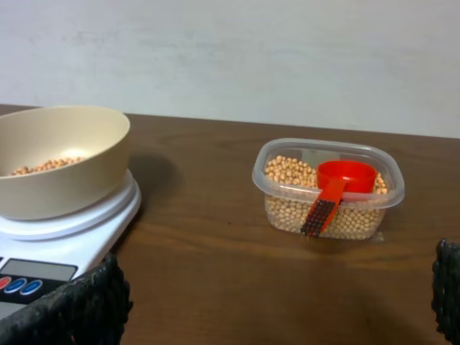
how far sideways is the bowl near x=23, y=138 from the tool tip
Report lengths in inches.
Close to 11.5 inches to the left.

To center the gripper on the white scale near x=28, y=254, go left or right?
Left, as far as I can tell.

Is the bowl near x=23, y=138 still farther away than 25 inches along the line the tool tip is pointing? Reply YES or NO.
NO.

Find the distance between the white scale and the camera. Report lengths in inches.
I'd say 11.2 inches.

